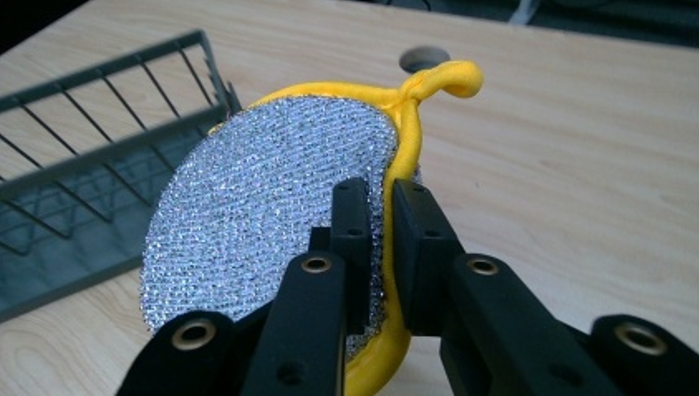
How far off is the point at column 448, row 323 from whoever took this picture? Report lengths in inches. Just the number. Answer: 3.2
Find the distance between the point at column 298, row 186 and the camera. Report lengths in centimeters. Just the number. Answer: 12.0
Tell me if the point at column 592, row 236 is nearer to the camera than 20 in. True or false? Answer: True.
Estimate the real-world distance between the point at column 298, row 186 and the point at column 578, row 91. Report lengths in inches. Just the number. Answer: 11.5
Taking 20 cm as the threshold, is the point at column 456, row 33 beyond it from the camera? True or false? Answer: True.
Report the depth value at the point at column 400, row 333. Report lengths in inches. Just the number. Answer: 3.7
